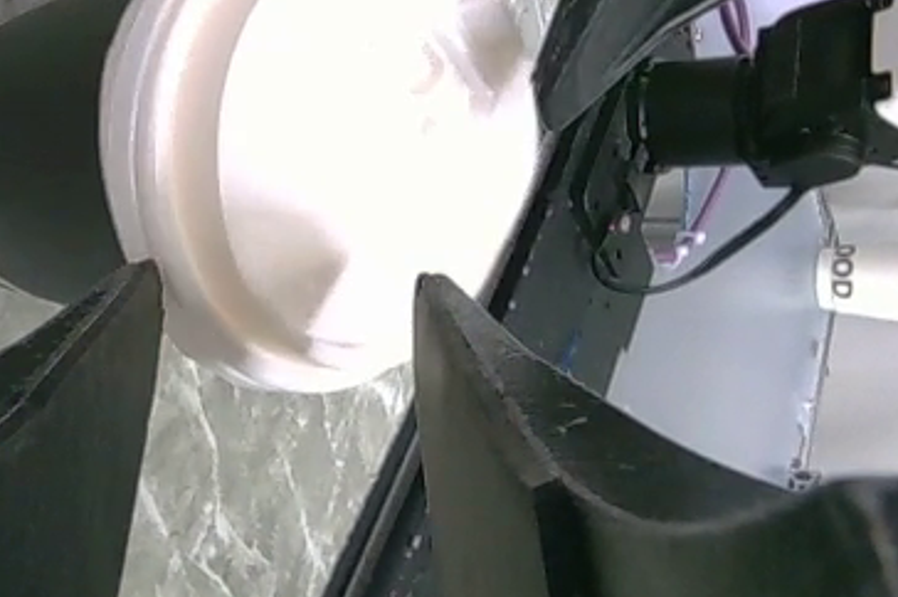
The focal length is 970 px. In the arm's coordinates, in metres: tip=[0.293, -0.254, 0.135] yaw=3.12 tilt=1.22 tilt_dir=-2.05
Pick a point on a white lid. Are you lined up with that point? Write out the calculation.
White lid: pixel (334, 139)
Where the gripper would land if it went straight down: (243, 290)
Error right in the picture ≈ 0.012 m
Error up in the picture ≈ 0.025 m
Picture right, in the arm's axes = (cos(yaw), sin(yaw)) = (cos(3.12), sin(3.12)) = (-1.000, 0.022)
Picture up, in the arm's axes = (-sin(yaw), cos(yaw)) = (-0.022, -1.000)
Move = error right · picture right + error up · picture up = 0.012 · (-1.000, 0.022) + 0.025 · (-0.022, -1.000) = (-0.013, -0.025) m
Goal = tip + move = (0.293, -0.254) + (-0.013, -0.025) = (0.280, -0.279) m
Length of the move = √((-0.013)² + (-0.025)²) = 0.028 m
Lined up (within 0.02 m)? 0.028 ≥ 0.02, so no
